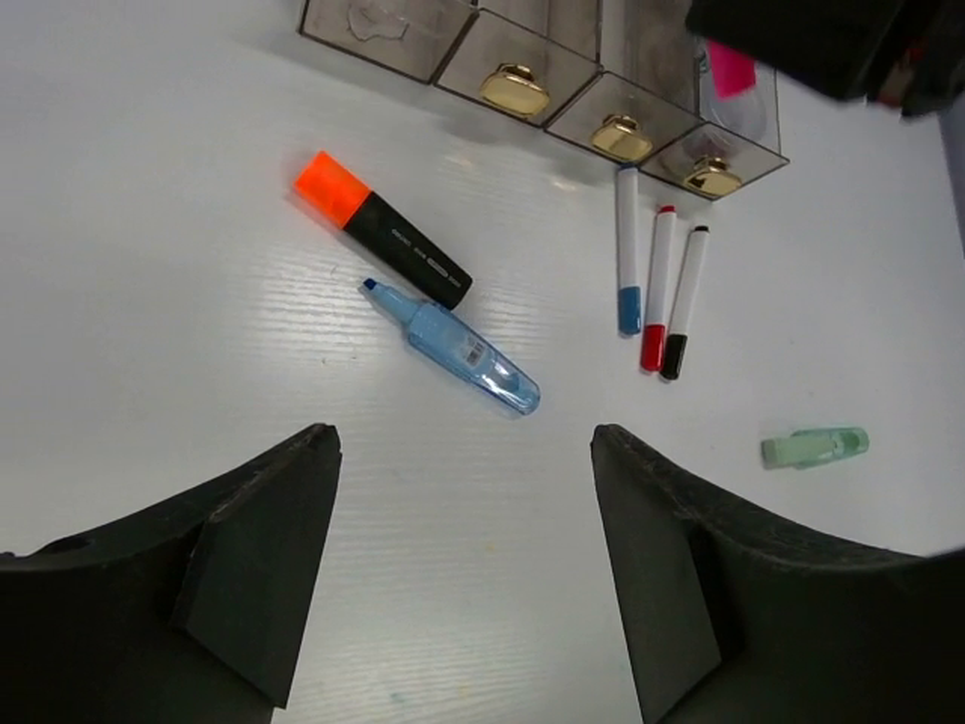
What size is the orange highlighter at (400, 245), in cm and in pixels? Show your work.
Real span ≈ 10.2 cm
Endpoints: (307, 169), (462, 296)
Span in the image = sqrt((462 - 307)^2 + (296 - 169)^2) = 200 px
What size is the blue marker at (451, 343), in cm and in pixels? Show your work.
Real span ≈ 11.9 cm
Endpoints: (363, 283), (539, 403)
Span in the image = sqrt((539 - 363)^2 + (403 - 283)^2) = 213 px
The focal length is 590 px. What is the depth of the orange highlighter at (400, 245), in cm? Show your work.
Distance from the camera = focal length * real span / span in the image = 590 * 10.2 / 200 = 30.1 cm
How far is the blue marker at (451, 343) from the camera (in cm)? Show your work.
Distance from the camera = focal length * real span / span in the image = 590 * 11.9 / 213 = 33.0 cm
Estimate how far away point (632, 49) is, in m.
0.441
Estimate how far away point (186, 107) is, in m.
0.285
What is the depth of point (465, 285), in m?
0.327
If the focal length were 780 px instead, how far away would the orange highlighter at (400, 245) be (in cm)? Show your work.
Distance from the camera = focal length * real span / span in the image = 780 * 10.2 / 200 = 39.8 cm
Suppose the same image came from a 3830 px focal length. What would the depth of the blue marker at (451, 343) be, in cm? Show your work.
Distance from the camera = focal length * real span / span in the image = 3830 * 11.9 / 213 = 214.0 cm
